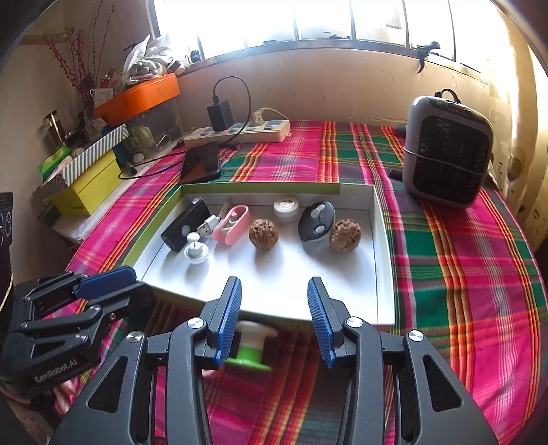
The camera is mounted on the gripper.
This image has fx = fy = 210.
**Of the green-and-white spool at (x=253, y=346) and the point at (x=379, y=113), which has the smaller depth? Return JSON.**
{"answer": "green-and-white spool at (x=253, y=346)"}

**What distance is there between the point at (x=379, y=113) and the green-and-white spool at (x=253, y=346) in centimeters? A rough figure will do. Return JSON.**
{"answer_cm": 56}

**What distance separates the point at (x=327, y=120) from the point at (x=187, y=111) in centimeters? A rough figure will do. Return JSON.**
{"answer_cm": 43}

